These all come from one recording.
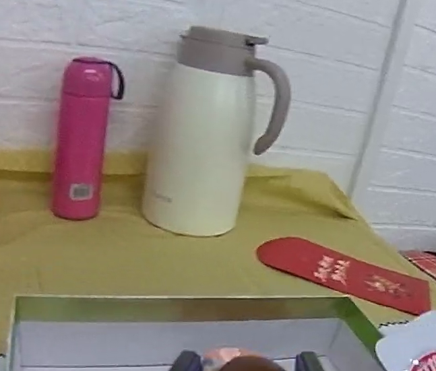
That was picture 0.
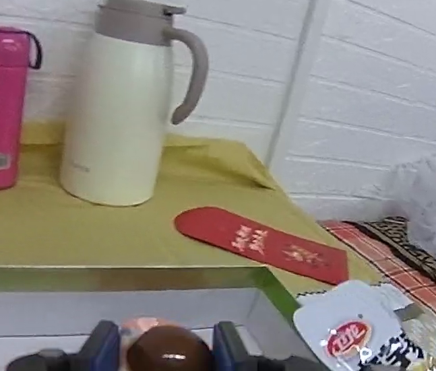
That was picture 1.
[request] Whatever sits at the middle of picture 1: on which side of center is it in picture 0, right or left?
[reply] Right.
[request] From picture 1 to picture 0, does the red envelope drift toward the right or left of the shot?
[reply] Right.
